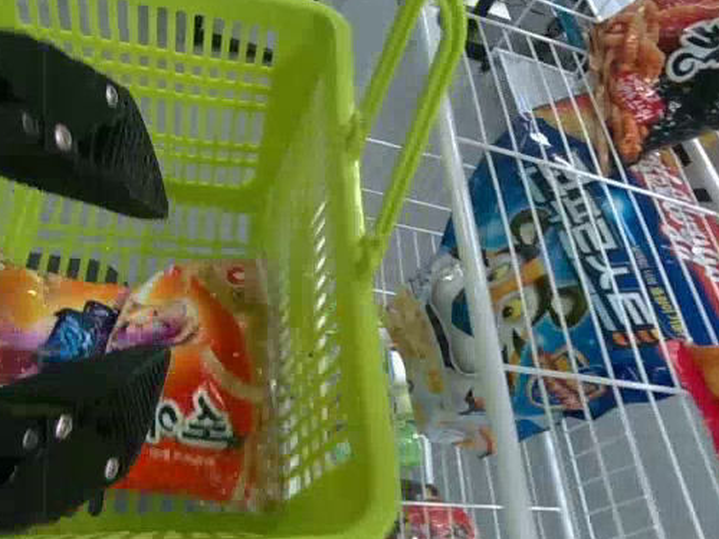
Operator: Of the spot at (693, 364) and the spot at (682, 20), which is a longer way from the camera?
A) the spot at (693, 364) B) the spot at (682, 20)
Robot: B)
Operator: Let me know the depth of the spot at (640, 101).
A) 0.65 m B) 0.42 m
Robot: B)
Operator: Depth estimate for the spot at (689, 109), please.
A) 0.40 m B) 0.20 m C) 1.59 m D) 0.80 m
Robot: A)
